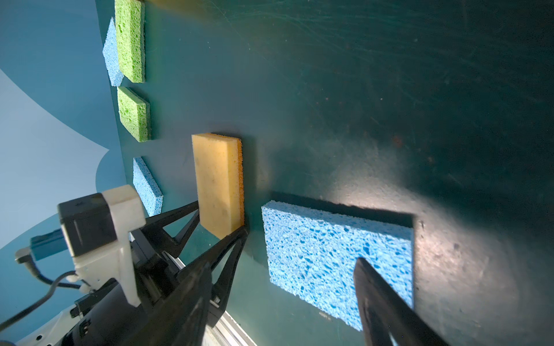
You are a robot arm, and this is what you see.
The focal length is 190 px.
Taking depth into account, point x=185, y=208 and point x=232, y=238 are 89mm apart.
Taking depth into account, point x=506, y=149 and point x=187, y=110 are 305mm apart.
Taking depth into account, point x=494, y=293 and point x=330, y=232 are 89mm apart.
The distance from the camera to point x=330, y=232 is 143mm.
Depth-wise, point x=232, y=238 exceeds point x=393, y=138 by 74mm.
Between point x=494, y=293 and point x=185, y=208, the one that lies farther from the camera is point x=185, y=208.
